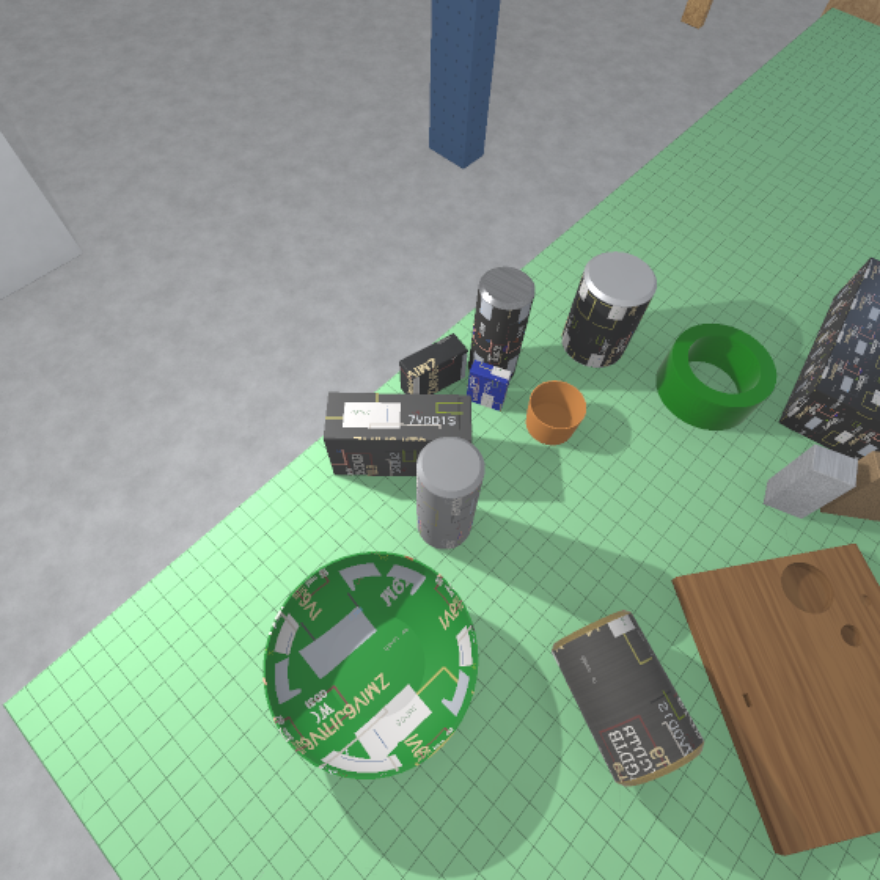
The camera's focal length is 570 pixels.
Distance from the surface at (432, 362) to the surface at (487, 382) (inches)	2.4 inches
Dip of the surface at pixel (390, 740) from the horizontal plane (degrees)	41°
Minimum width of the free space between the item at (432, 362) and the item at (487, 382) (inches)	0.6 inches
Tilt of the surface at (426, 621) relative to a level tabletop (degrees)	37°
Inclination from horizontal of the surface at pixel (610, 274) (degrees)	0°
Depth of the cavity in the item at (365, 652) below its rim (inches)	2.2 inches
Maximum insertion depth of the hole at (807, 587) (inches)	0.5 inches
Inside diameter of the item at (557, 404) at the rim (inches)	2.2 inches
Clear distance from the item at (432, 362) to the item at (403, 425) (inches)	1.4 inches
